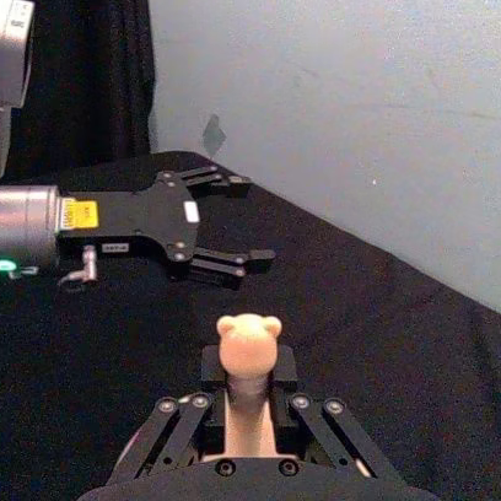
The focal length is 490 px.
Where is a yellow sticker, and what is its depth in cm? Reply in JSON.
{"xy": [77, 213], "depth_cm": 33.3}
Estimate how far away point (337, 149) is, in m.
0.592
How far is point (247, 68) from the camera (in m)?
0.697
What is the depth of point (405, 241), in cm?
53.9
